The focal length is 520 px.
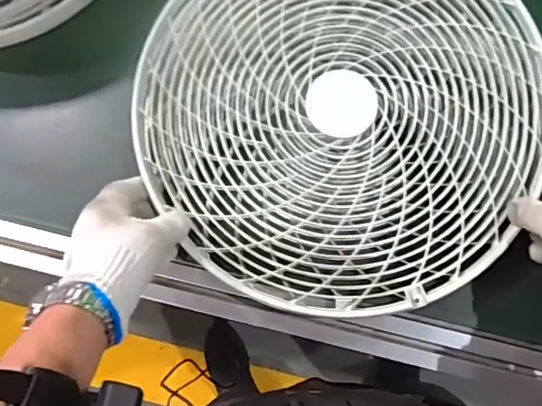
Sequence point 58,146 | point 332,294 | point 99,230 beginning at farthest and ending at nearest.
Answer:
1. point 58,146
2. point 332,294
3. point 99,230

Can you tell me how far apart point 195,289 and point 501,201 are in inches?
12.08

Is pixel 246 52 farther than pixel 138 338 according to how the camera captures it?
No

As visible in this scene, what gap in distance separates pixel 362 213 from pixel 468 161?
11.3cm

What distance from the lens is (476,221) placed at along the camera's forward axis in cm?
48.9

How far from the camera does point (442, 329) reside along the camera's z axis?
19.36 inches

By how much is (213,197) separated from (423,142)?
0.210 meters

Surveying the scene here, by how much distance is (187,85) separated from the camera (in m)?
0.527

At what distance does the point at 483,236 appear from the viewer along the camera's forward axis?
48.5cm

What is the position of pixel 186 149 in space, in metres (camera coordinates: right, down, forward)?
(-0.082, -0.052, 0.512)

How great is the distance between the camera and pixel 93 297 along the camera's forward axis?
1.229 ft

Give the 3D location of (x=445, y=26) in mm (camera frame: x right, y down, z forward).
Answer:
(174, -176, 523)

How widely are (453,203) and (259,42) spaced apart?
9.81 inches

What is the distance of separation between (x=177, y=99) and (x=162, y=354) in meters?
0.896

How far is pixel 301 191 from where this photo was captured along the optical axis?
50.6 cm

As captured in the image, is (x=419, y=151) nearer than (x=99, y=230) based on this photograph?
No

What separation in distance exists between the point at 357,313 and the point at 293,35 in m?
0.282

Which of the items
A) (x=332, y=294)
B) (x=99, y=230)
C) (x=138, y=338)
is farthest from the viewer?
(x=138, y=338)

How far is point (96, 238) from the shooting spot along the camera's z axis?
1.363ft

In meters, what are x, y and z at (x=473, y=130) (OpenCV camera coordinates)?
(0.196, -0.070, 0.503)

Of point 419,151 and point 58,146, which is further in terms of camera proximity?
point 58,146

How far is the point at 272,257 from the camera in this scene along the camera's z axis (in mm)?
500

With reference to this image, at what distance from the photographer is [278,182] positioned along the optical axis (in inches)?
20.01
